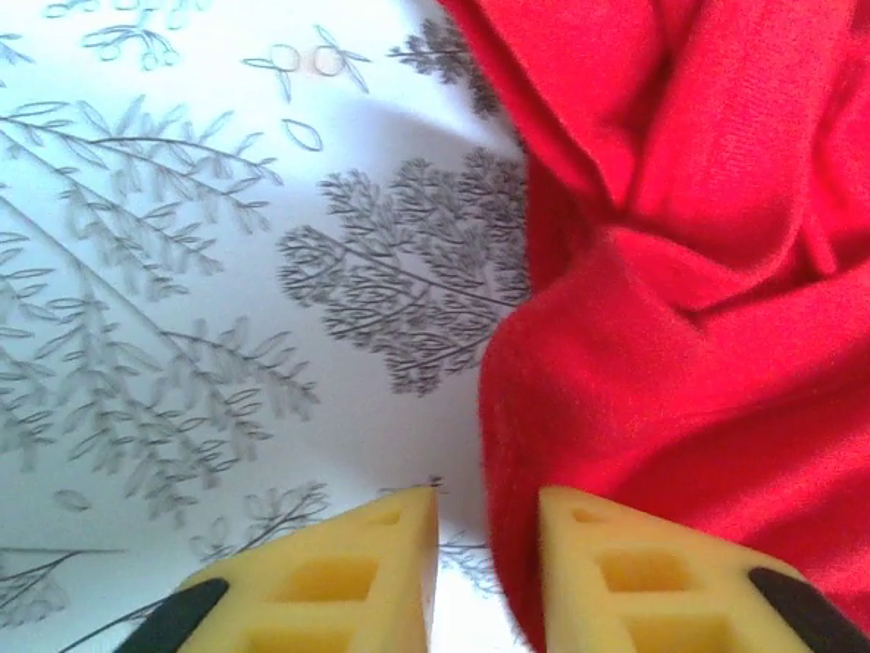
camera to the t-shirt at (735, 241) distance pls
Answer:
11.7 centimetres
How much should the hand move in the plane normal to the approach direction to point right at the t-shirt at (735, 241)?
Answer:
right by 5.1 centimetres, up by 3.2 centimetres
